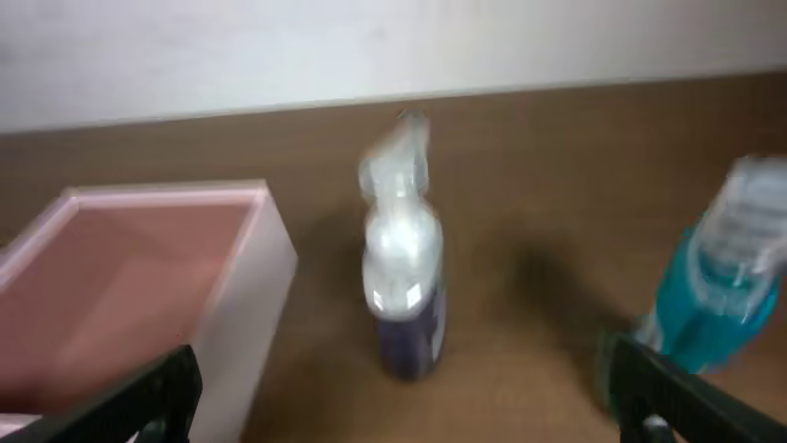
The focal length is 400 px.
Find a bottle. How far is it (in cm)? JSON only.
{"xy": [402, 256], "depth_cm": 21.3}
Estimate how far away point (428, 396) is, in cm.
28.1
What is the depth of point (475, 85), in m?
0.585
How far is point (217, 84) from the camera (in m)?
0.613
